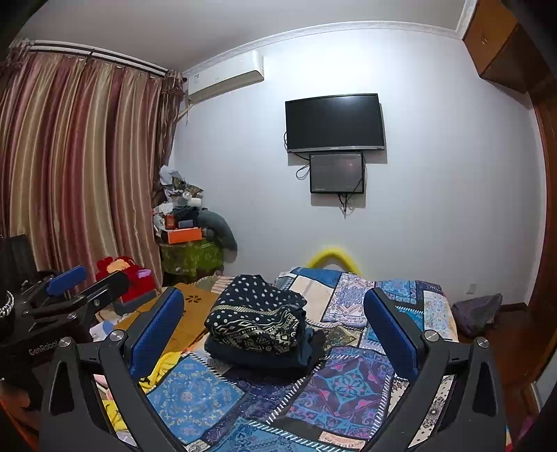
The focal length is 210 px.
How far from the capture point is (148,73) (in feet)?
4.942

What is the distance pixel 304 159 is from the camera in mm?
1510

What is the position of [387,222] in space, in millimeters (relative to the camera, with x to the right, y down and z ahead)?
(812, -60, 1335)

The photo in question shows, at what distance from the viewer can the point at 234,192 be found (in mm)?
1793

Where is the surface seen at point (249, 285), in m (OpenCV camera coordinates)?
(-0.053, 0.132, 0.502)

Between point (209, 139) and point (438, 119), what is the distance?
1953mm

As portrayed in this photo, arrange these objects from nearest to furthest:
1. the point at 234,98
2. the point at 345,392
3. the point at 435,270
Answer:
the point at 345,392, the point at 435,270, the point at 234,98

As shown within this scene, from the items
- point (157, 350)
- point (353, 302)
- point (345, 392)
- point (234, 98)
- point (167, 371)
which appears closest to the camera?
point (157, 350)

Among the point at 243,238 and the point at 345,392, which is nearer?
the point at 345,392

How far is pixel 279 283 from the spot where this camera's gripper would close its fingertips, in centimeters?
71.2

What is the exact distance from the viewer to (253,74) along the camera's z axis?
1466 millimetres

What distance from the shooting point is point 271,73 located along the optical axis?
1481mm

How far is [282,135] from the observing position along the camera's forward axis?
1.548 metres

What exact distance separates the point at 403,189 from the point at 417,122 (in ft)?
1.701

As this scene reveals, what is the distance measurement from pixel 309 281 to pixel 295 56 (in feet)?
5.811

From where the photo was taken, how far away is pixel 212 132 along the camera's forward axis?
1812mm

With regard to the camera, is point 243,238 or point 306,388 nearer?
point 306,388

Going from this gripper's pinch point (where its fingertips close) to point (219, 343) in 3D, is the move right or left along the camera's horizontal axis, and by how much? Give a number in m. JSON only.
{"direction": "left", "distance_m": 0.108}

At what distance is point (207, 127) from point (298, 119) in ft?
3.055

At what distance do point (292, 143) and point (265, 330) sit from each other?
1376 millimetres

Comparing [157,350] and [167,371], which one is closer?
[157,350]

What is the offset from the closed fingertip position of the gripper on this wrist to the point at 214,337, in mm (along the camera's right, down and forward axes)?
(-120, 186, 265)

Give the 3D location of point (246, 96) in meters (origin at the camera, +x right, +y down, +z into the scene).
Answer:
(-0.222, -1.185, 1.619)

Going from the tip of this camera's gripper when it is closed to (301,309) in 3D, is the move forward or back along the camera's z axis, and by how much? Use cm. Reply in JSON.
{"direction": "forward", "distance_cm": 29.4}

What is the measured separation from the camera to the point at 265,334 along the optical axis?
348mm

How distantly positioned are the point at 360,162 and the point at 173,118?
1.861 m

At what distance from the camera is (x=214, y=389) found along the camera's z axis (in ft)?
1.143
